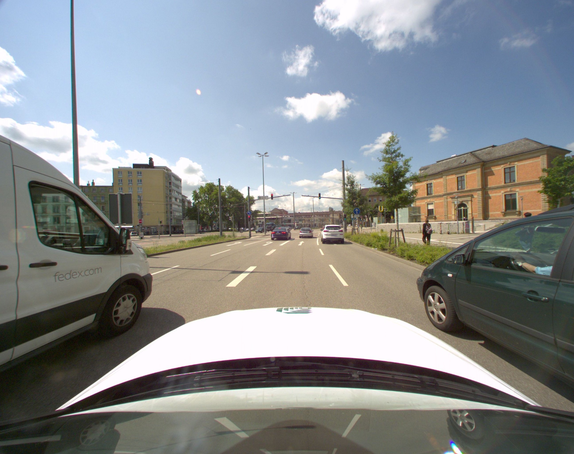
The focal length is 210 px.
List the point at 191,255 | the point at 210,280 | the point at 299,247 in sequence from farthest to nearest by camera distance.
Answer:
the point at 299,247, the point at 191,255, the point at 210,280

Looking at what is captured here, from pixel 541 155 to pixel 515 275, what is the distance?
43873 mm

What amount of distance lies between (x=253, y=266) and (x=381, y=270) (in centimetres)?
471

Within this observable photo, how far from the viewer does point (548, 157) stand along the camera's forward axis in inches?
1152

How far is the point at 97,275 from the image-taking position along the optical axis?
2716 millimetres

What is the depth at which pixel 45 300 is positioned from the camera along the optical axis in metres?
2.14

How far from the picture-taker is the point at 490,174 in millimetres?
35005

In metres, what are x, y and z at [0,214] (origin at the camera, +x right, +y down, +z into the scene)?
(-2.43, -0.09, 1.80)

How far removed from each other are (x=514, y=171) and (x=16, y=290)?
4822cm

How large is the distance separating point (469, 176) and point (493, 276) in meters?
45.9

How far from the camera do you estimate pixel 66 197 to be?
241cm

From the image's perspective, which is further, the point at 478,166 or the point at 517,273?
the point at 478,166

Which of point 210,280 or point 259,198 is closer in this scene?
point 210,280

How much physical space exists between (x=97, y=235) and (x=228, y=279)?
12.4 feet

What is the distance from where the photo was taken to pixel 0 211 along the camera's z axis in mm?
1793

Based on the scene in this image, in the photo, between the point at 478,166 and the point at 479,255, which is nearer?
the point at 479,255

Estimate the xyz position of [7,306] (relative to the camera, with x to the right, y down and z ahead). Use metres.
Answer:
(-2.42, 0.67, 1.83)

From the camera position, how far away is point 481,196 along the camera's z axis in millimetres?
35517

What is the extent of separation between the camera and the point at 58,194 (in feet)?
7.61

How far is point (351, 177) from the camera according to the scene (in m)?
22.5

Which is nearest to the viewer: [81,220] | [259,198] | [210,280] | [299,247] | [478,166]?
[81,220]

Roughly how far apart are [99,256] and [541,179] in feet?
68.1

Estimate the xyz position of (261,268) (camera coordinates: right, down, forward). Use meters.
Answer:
(-1.11, 1.56, 8.00)
